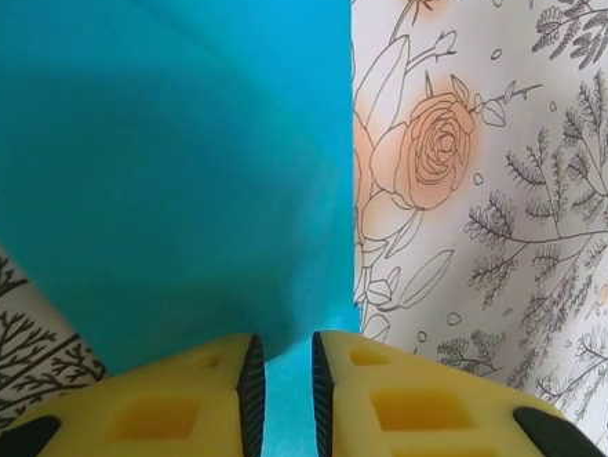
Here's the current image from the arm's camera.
How far do I shift left or right to line up with the part-folded teal paper sheet at pixel <105, 101>?
A) 23 mm to the left
B) 23 mm to the right
A

